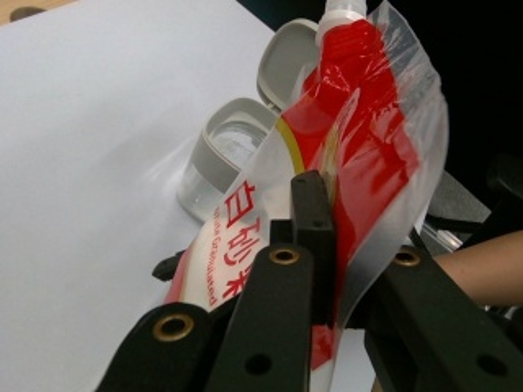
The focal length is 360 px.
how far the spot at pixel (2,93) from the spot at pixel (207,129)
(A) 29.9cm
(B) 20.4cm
B
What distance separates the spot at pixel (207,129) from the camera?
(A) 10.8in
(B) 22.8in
A
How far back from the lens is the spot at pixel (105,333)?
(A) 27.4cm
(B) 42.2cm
A
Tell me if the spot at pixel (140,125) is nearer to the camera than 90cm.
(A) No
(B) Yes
B
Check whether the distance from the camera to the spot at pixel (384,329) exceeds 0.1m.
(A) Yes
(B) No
B
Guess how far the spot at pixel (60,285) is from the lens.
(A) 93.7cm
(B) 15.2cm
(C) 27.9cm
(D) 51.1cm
C
